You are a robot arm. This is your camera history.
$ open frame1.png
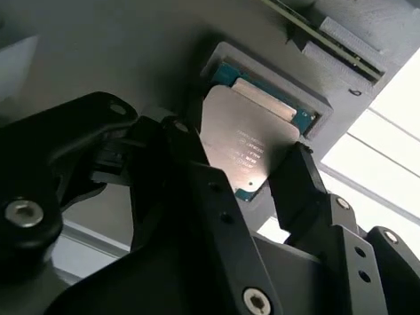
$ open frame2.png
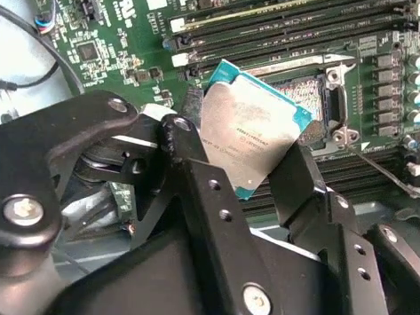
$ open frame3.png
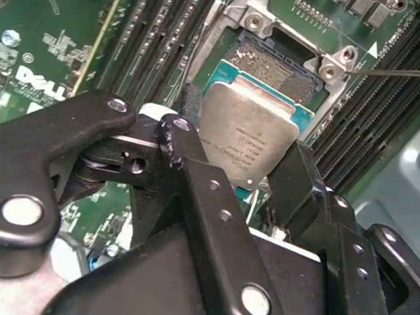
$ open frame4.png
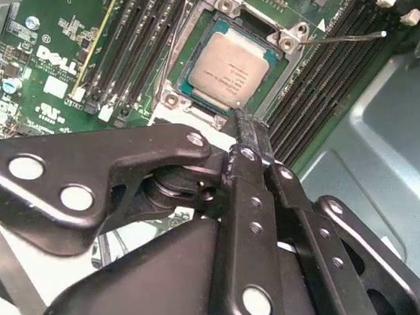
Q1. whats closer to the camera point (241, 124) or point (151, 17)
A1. Point (241, 124).

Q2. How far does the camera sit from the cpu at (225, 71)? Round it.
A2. 23 cm.

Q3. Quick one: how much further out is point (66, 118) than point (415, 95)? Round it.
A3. 5 cm.

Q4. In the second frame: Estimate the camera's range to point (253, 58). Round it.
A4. 23 cm.

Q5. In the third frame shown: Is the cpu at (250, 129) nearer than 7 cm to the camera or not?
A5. No.

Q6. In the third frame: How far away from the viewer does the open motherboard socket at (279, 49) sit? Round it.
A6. 18 cm.

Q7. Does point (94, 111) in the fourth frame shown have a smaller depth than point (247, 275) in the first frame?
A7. No.

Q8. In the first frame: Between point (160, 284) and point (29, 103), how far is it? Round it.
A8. 13 cm.

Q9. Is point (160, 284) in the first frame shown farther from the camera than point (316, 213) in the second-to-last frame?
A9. No.

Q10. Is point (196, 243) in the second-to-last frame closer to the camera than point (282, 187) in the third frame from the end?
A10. Yes.

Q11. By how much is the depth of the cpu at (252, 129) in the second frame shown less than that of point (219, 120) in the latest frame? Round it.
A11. 11 cm.

